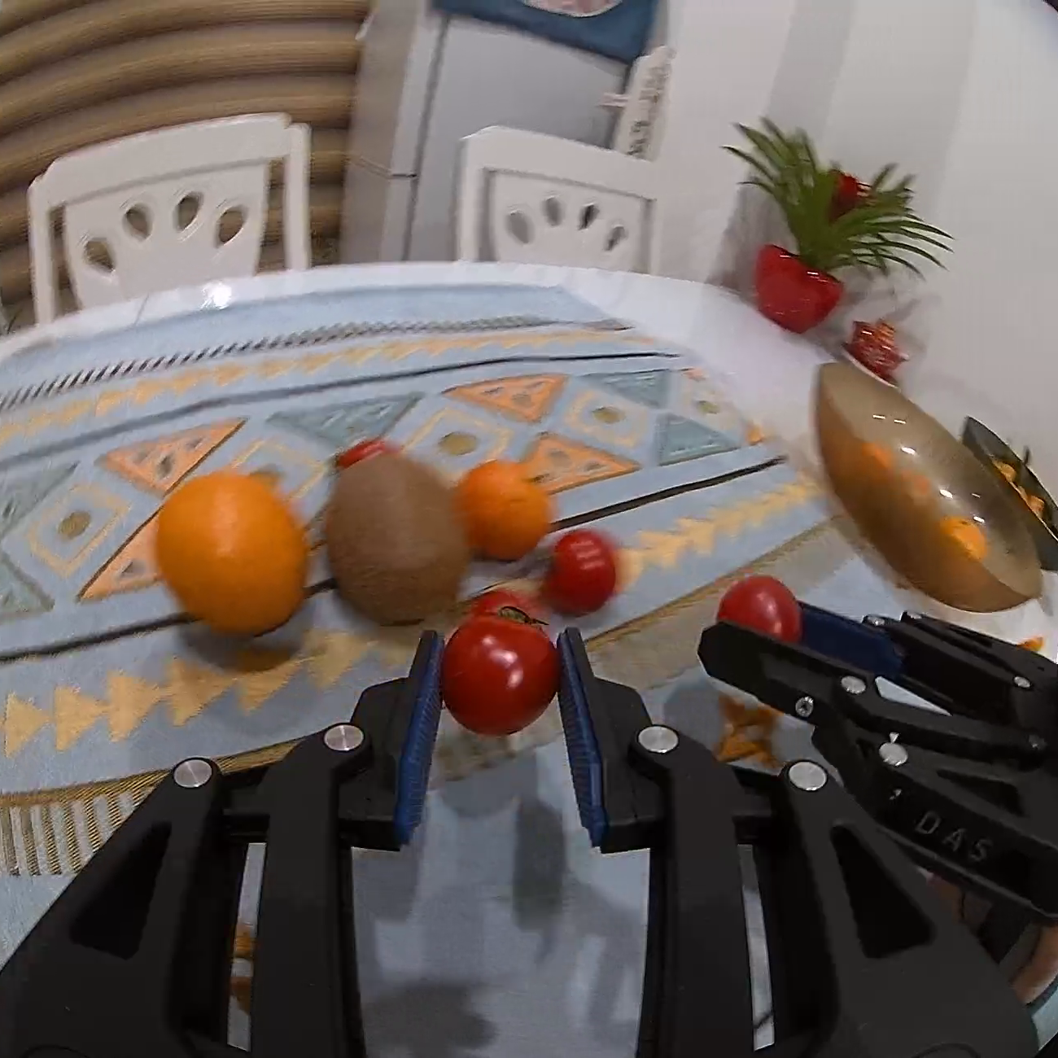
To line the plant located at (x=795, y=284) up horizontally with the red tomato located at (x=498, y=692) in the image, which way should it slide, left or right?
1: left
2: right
1

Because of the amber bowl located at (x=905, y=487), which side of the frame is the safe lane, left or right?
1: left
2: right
1

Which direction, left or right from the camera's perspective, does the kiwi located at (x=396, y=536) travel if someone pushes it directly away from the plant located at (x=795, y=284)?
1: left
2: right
1

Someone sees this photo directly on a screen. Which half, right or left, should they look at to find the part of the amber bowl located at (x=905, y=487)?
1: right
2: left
1

